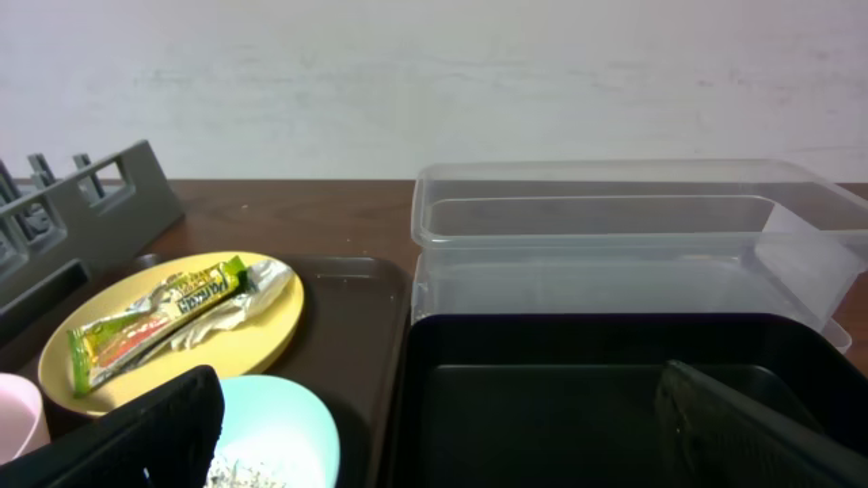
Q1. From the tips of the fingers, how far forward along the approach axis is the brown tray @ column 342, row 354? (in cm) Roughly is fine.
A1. approx. 20 centimetres

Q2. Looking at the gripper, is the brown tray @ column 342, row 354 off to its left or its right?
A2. left

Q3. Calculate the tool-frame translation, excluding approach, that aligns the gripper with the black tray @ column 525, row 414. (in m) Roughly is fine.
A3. right 0.06 metres, down 0.15 metres

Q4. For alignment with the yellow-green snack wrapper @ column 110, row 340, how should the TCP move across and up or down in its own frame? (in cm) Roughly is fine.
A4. left 24 centimetres, down 13 centimetres

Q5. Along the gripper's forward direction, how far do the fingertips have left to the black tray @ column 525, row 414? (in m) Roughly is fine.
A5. approx. 0.14 metres

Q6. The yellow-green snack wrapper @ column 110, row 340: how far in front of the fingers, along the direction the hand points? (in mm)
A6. approx. 188 millimetres

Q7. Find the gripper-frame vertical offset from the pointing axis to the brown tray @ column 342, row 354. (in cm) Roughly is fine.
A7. down 14 centimetres

